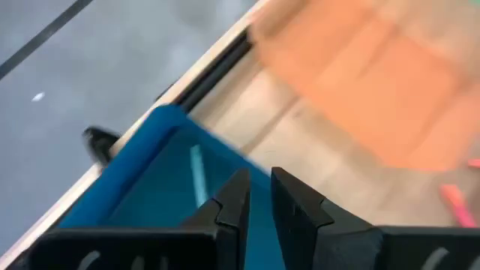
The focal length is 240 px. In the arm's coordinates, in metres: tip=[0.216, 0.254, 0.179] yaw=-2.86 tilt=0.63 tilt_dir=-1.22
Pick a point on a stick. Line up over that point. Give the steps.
Stick: pixel (196, 174)
Where the gripper would land: (259, 195)
Error right in the picture ≈ -0.076 m
Error up in the picture ≈ 0.026 m
Picture right, in the arm's axes = (cos(yaw), sin(yaw)) = (cos(-2.86), sin(-2.86)) = (-0.961, -0.278)
Picture up, in the arm's axes = (-sin(yaw), cos(yaw)) = (0.278, -0.961)
Move = error right * picture right + error up * picture up = -0.076 * (-0.961, -0.278) + 0.026 * (0.278, -0.961) = (0.080, -0.004) m
Target = tip + move = (0.216, 0.254) + (0.080, -0.004) = (0.296, 0.250) m
Distance to move = sqrt(0.080^2 + (-0.004)^2) = 0.080 m
Already lined up (within 0.02 m)? 0.080 >= 0.02, so no
